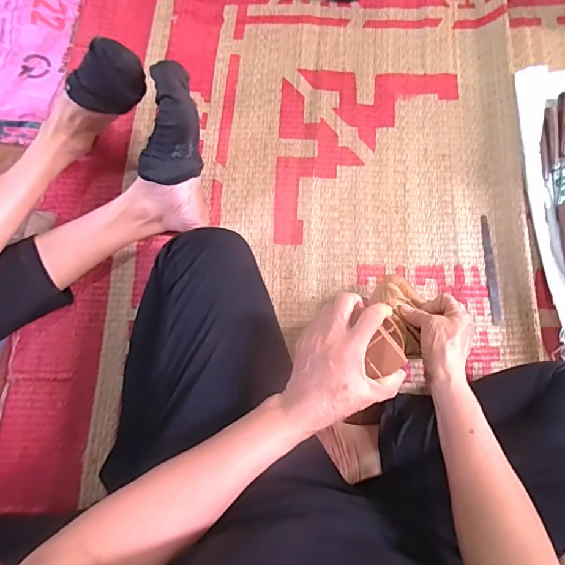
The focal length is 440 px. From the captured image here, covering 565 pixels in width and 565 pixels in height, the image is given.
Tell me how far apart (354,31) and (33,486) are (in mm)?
804

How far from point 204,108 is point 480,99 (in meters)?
0.441

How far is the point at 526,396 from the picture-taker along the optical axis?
1.587ft

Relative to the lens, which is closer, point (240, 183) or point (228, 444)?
point (228, 444)

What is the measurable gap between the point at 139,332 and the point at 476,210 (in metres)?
0.493

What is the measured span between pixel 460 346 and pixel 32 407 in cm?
55.5

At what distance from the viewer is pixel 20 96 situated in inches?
29.06

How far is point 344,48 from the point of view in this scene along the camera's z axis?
0.693 m

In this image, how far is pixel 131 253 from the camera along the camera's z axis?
26.52 inches

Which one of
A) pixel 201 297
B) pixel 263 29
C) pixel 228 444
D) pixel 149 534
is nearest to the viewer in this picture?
pixel 149 534

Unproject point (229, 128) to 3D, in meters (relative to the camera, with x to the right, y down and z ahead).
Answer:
(-0.081, -0.247, 0.693)

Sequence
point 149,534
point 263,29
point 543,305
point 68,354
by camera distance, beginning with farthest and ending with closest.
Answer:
point 263,29 > point 68,354 > point 543,305 > point 149,534

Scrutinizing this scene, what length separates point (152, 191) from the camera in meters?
0.605

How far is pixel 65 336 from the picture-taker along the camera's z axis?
0.654 m

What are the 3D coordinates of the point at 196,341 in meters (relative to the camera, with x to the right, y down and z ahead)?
(-0.089, 0.061, 0.494)

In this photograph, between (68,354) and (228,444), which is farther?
(68,354)

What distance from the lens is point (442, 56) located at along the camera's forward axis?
2.187ft

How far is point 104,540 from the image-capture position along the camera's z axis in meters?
0.353

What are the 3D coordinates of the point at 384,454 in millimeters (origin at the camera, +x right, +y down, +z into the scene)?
(125, 203, 526)

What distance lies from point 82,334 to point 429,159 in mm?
562

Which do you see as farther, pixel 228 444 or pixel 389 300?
pixel 389 300

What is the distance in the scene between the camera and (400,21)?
0.690m

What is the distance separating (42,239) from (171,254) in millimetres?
192
